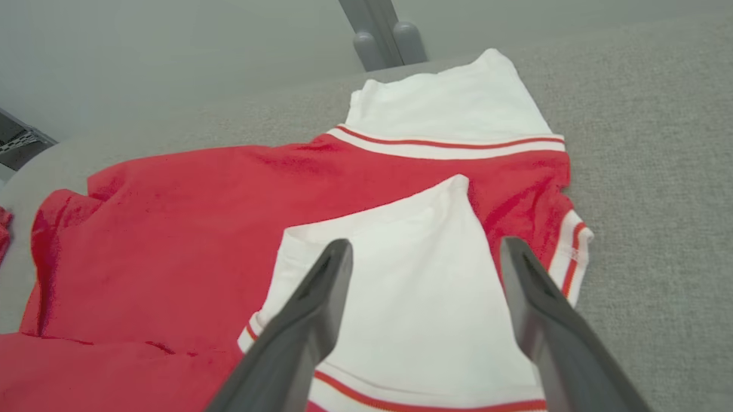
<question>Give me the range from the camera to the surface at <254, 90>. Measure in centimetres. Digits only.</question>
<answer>77.4</answer>
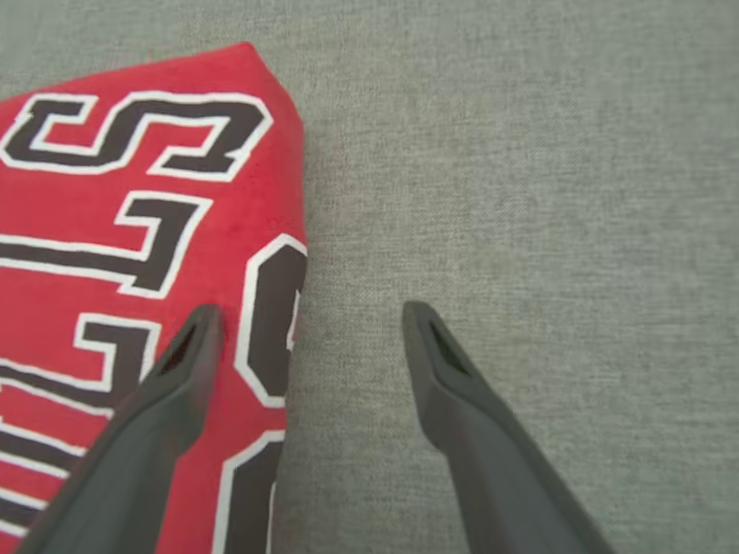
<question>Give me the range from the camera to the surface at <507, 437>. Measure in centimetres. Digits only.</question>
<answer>7.4</answer>
